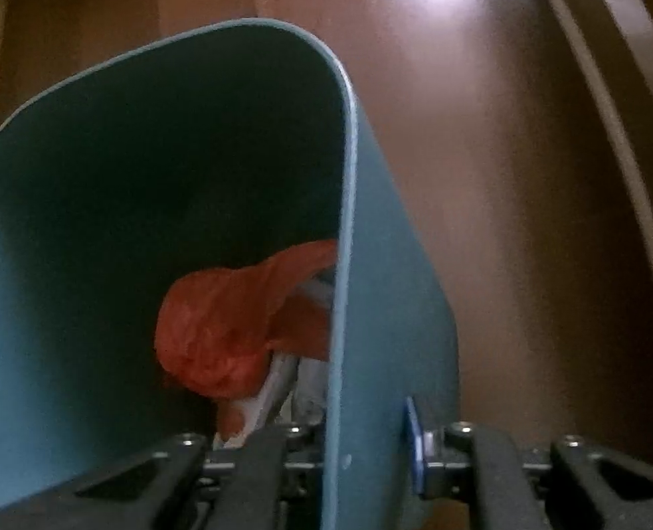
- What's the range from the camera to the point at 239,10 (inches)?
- 17.1 in
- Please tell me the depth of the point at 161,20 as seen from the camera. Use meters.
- 0.450 m
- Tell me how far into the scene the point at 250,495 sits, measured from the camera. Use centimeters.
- 6.8 cm
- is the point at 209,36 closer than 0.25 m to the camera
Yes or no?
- Yes
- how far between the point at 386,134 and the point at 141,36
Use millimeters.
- 284 mm
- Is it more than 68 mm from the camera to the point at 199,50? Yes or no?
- Yes
